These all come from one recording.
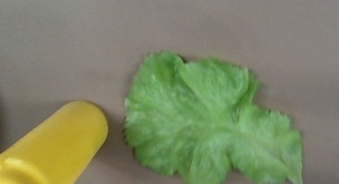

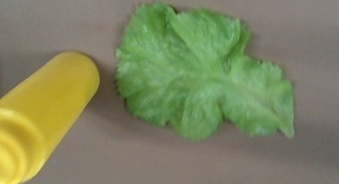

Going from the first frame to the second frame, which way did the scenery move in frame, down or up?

up

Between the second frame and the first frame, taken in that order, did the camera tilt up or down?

up

